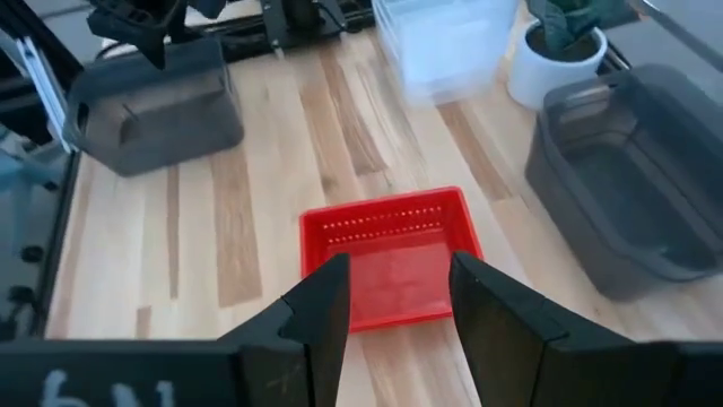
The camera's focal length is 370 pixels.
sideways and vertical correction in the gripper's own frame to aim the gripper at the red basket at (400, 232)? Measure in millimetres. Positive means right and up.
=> (26, -107)
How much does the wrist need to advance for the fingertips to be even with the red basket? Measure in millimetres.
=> 258
